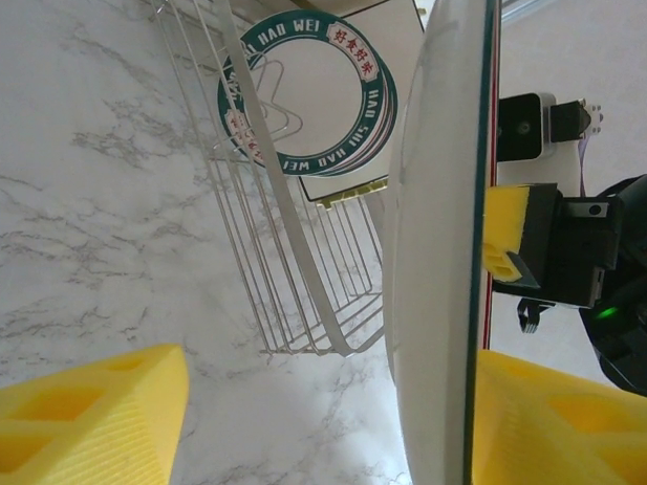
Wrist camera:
Looking through the camera, the point at (289, 328) is about 45 cm away.
Of the two, the point at (399, 35) and the point at (79, 389), the one nearest the camera is the point at (79, 389).
The camera's distance to the point at (138, 431) comes out to 7 cm.
Between the point at (258, 475) and the point at (138, 431), the distance is 33 cm.
From the point at (399, 35) to the point at (79, 389) it is 55 cm.
As far as I can tell, the point at (266, 130) is 32 cm from the camera.
